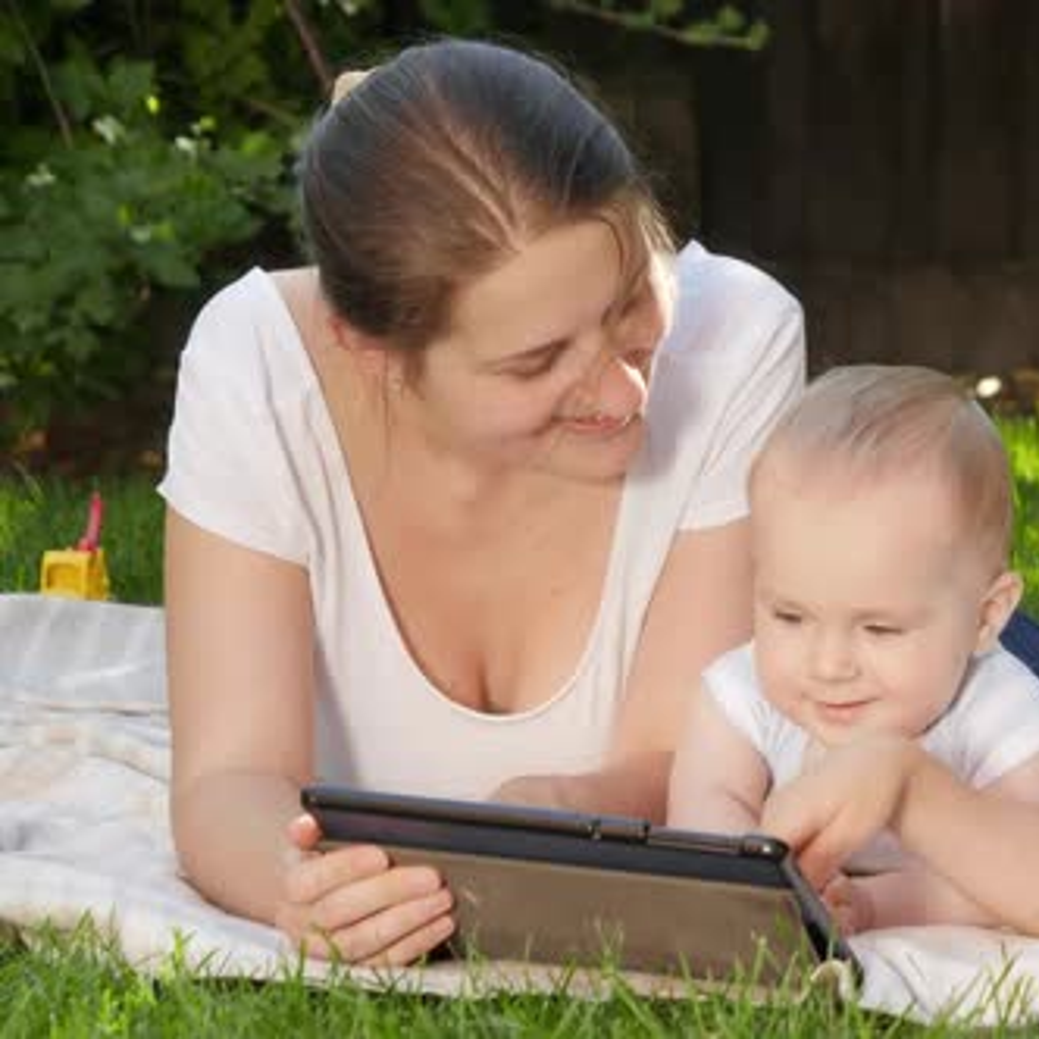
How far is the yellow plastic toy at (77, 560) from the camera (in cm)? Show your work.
Edges: (96, 490), (95, 600)
True size ~ 18.0 cm
Size in the image = sqrt((96 - 95)**2 + (600 - 490)**2) = 110 px
Focal length ~ 5260 px
Distance = focal length * true size / size in the image = 5260 * 18.0 / 110 = 860.7 cm
